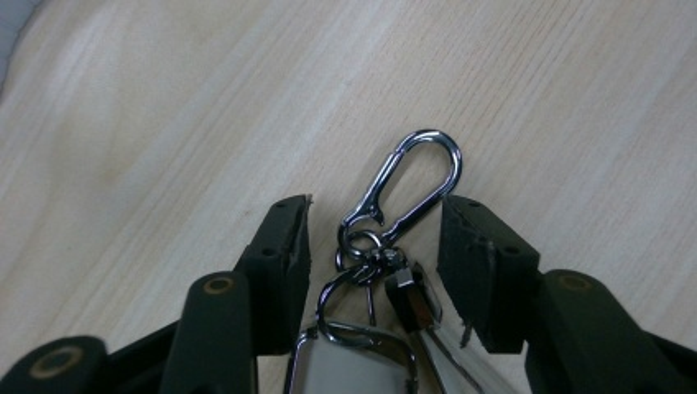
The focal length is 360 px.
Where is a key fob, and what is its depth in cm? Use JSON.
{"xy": [329, 366], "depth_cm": 10.1}
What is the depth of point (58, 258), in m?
0.12
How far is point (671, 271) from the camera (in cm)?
10.6
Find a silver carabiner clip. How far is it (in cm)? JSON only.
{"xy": [367, 210], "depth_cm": 11.2}
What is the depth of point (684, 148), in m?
0.11
